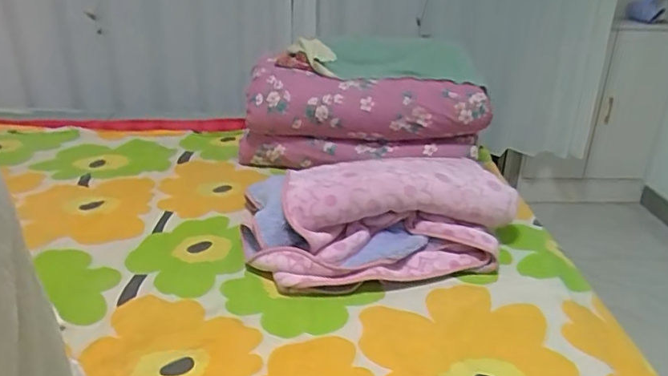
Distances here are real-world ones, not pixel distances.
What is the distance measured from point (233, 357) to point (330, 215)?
34.0 cm

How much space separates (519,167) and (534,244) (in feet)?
4.193

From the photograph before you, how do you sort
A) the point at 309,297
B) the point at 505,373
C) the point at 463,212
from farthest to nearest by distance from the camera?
1. the point at 463,212
2. the point at 309,297
3. the point at 505,373

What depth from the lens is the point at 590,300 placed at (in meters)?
1.018

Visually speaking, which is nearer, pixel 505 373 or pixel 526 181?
pixel 505 373

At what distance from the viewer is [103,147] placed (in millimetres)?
1737

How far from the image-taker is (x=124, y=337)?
90.4 cm

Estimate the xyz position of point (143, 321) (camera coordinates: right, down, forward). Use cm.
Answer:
(-32.4, 22.8, 94.2)

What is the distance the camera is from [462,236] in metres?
1.092

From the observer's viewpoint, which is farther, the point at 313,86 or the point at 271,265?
the point at 313,86

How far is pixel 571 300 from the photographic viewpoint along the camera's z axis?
997mm

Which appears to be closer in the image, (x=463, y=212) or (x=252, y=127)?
(x=463, y=212)

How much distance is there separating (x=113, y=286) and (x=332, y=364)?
1.445ft

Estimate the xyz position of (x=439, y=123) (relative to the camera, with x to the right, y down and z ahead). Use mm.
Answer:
(260, -161, 1371)

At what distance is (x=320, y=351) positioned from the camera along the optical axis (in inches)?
34.49

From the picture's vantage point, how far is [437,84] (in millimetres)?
1348

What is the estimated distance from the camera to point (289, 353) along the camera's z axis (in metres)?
0.867

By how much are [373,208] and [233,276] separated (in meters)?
0.302

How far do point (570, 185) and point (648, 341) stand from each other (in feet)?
2.739

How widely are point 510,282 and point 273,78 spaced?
0.761 metres

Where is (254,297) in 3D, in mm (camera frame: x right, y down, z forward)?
(-145, 200, 1006)

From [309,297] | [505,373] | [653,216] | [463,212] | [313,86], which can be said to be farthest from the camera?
[653,216]

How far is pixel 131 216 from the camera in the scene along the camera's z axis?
1.321 m
